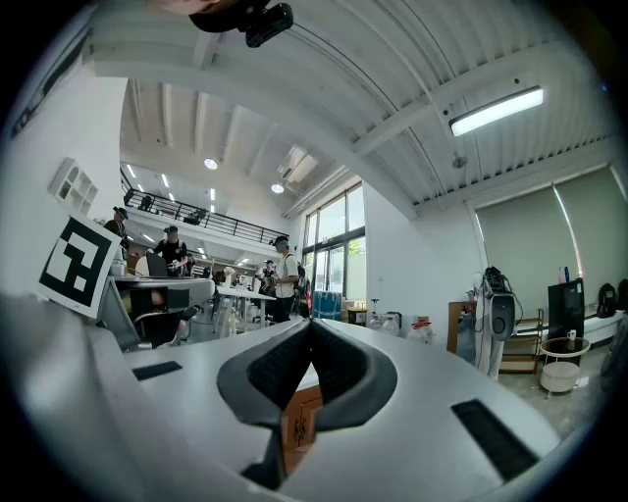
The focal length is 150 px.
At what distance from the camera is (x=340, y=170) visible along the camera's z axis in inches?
180.31

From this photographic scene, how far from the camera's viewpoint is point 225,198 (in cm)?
592.6

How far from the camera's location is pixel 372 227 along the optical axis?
3543 mm

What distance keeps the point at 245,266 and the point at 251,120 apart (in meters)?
6.786

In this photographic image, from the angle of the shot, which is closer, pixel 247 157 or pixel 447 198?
pixel 447 198

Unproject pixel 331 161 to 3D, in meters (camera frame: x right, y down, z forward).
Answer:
(0.681, -3.253, 5.125)

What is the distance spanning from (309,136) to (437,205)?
2626 mm

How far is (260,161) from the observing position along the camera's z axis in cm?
571.5

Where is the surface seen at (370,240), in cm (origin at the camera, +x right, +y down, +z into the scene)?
(141.4, -15.8, 351.5)

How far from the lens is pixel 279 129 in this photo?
4.333m

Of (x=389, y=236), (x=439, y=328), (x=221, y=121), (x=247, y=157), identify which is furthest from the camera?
(x=247, y=157)

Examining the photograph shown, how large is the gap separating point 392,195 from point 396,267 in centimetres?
150.2

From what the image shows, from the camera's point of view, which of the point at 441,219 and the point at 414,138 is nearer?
the point at 414,138

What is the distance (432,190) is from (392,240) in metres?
1.299

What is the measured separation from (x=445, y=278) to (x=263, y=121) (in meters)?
6.687

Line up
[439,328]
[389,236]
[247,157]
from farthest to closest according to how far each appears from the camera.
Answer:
[247,157], [389,236], [439,328]

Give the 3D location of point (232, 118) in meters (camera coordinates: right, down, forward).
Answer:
(-2.830, -4.510, 3.793)

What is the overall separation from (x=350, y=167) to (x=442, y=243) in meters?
2.147

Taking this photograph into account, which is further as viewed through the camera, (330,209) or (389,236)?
(330,209)

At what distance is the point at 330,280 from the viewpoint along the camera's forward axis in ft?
15.872

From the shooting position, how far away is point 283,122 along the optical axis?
1.187 m

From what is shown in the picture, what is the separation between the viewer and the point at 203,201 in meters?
5.725

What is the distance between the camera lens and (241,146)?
505.4 cm
